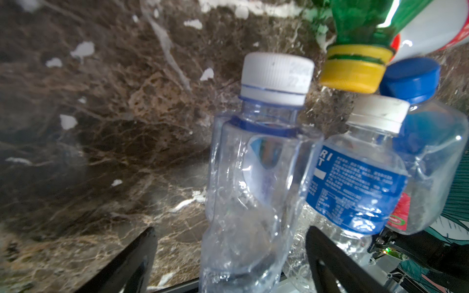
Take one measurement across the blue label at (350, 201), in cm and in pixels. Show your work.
True size ≈ 4.6 cm
Edges: (341, 227), (365, 163)
Size in pixels = √((365 − 341)² + (227 − 163)²) = 68 px
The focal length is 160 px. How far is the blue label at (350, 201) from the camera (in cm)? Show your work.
Depth = focal length × true size / size in pixels = 160 × 4.6 / 68 = 10.8 cm
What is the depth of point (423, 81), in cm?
11.2
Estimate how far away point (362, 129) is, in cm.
12.0
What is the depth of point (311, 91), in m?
0.131
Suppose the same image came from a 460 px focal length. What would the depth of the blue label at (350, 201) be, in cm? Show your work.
Depth = focal length × true size / size in pixels = 460 × 4.6 / 68 = 31.1 cm
